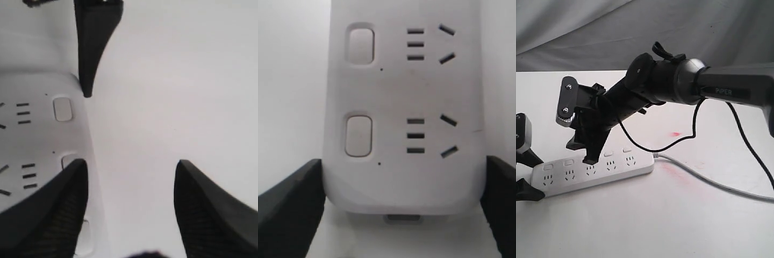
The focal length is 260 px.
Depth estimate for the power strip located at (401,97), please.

~11.4 centimeters.

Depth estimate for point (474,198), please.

~10.7 centimeters.

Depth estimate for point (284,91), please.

~14.9 centimeters.

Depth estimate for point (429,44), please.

~11.7 centimeters.

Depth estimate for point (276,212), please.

~7.8 centimeters.

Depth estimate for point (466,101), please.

~11.1 centimeters.

